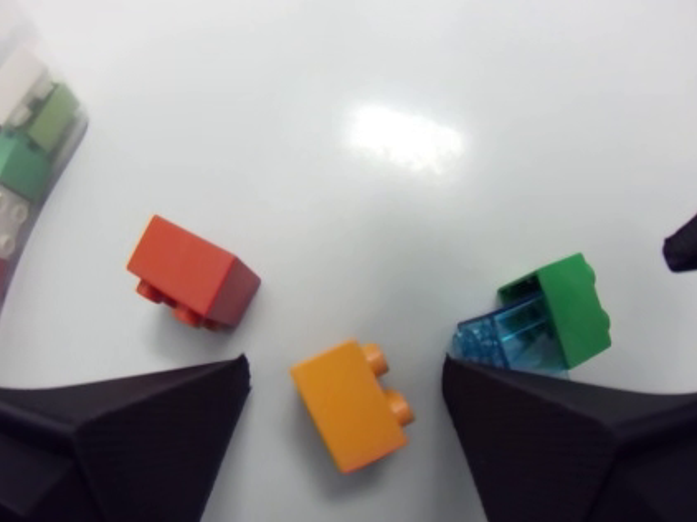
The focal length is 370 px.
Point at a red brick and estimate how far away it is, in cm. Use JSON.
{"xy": [190, 275], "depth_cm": 9.7}
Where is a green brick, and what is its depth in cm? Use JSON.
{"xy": [568, 309], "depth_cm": 9.5}
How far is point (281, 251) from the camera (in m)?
0.13
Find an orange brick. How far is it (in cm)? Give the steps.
Pixel: (352, 405)
Opposite edges: (313, 424), (386, 387)
Size in the image = √((386 − 313)² + (424 − 387)²) = 82 px
Actual size ≈ 2.0 cm
Depth = focal length × actual size ÷ size in the image = 370 × 2.0 ÷ 82 = 9.0 cm
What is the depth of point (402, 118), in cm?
14.4
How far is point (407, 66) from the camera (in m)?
0.15
